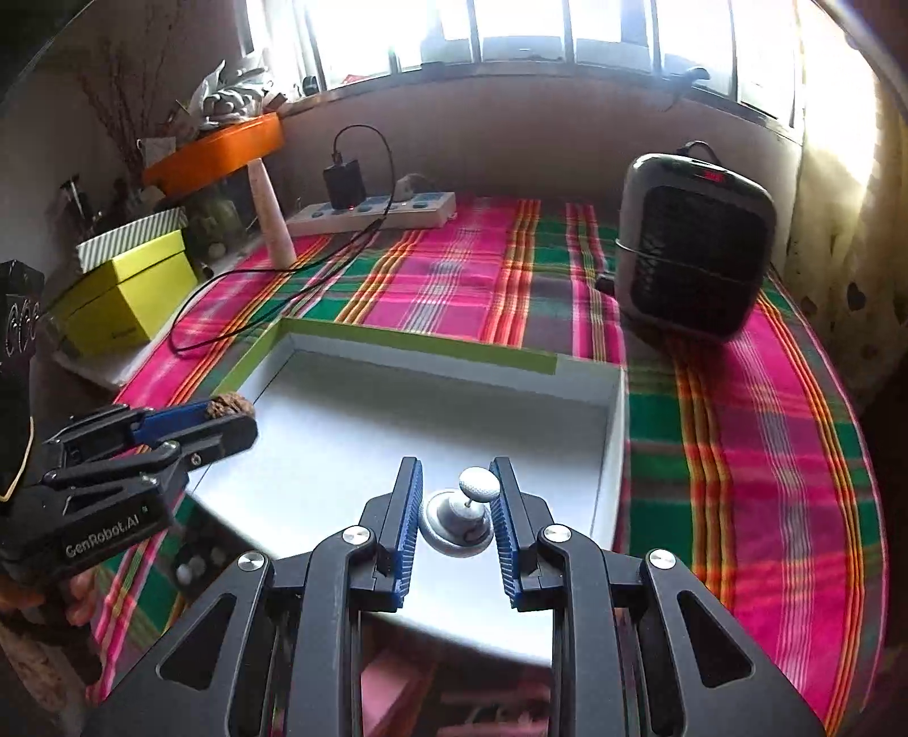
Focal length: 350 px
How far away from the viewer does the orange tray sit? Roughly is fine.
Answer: The orange tray sits about 35 cm away.
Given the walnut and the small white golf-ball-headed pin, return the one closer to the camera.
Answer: I'd say the small white golf-ball-headed pin.
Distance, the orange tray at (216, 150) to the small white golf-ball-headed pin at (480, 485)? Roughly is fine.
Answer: About 58 cm apart.
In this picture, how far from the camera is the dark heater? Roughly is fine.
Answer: Somewhere near 17 cm.
